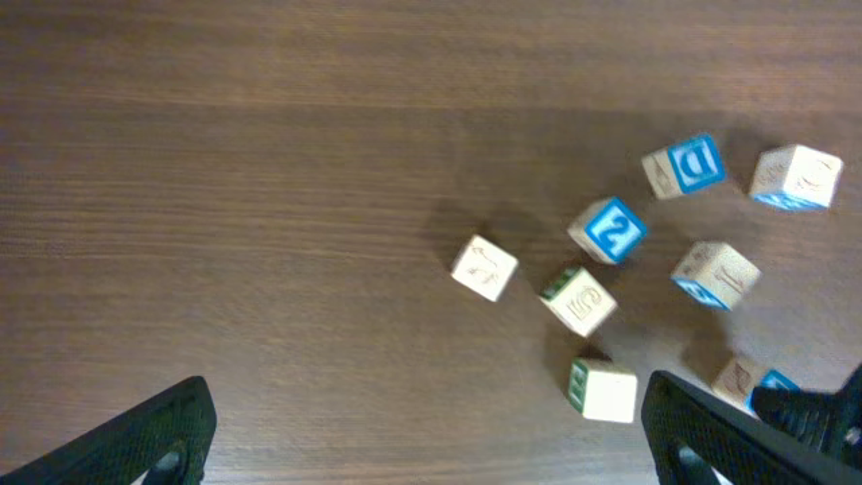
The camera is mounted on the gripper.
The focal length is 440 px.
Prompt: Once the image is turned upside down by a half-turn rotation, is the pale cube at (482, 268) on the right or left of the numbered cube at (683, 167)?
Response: Right.

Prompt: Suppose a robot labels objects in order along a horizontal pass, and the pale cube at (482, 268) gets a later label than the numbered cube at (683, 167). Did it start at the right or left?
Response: Right.

